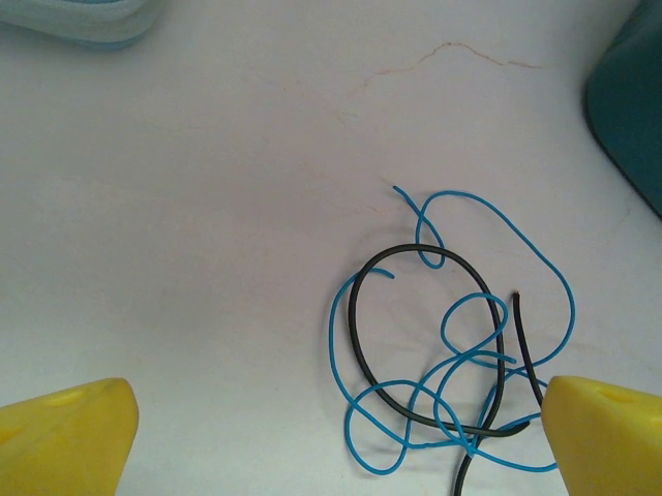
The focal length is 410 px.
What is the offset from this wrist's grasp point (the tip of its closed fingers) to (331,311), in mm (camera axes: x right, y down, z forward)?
(-2, -7, 85)

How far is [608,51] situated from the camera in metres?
0.262

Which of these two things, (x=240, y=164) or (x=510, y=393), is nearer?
(x=240, y=164)

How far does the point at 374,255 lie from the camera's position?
190 mm

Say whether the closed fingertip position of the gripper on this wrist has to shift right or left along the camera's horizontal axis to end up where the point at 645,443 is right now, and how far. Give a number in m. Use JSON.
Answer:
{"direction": "right", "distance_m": 0.048}

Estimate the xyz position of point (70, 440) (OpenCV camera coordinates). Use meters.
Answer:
(-0.047, 0.035, 0.073)

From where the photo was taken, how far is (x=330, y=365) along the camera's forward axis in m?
0.175

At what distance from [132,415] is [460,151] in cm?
19.2

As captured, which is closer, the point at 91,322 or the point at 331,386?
the point at 91,322

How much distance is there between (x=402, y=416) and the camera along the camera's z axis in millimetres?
183

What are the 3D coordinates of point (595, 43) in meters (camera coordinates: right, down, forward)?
(0.178, -0.137, 0.271)

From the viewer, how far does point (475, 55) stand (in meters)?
0.232

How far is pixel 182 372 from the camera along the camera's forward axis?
6.07 inches

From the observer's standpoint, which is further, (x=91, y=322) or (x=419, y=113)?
(x=419, y=113)

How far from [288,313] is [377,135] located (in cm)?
9.7

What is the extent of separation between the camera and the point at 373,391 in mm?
180

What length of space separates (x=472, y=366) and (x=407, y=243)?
69 millimetres

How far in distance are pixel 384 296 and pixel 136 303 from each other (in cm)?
10.4

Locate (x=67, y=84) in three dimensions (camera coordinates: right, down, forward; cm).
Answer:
(-10.2, -6.3, 15.5)

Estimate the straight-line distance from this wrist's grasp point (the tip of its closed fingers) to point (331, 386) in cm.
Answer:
8.4

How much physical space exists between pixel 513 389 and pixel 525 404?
0.011 m

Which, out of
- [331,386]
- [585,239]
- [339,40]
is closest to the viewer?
[331,386]

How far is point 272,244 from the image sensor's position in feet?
0.571

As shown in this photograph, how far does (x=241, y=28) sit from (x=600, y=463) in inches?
7.85

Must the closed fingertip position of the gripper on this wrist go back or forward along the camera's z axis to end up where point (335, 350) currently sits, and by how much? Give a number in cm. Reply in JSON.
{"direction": "forward", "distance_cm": 8.3}

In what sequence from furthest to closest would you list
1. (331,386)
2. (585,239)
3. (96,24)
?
(585,239) > (331,386) > (96,24)

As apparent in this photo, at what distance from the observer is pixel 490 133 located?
0.227 m
